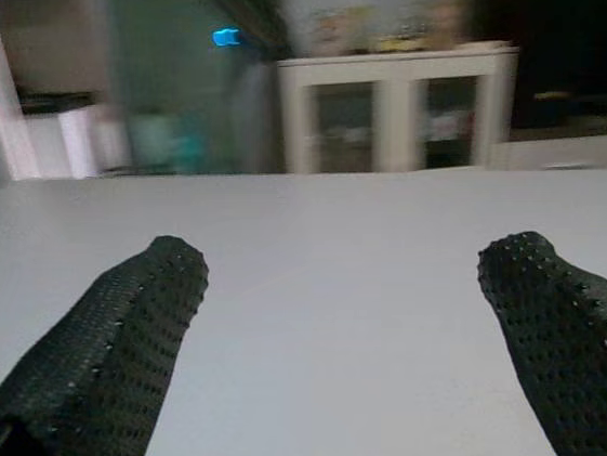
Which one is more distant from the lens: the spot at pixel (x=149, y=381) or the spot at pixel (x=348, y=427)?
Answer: spot at pixel (x=348, y=427)
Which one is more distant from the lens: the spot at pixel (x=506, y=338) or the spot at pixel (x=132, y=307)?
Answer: spot at pixel (x=506, y=338)
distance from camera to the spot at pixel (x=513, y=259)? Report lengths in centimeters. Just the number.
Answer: 9.0
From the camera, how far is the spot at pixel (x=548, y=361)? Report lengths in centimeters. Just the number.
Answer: 7.8
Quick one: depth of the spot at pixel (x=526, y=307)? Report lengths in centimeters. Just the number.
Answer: 8.5
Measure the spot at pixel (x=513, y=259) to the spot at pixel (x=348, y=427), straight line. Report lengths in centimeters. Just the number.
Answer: 17.1
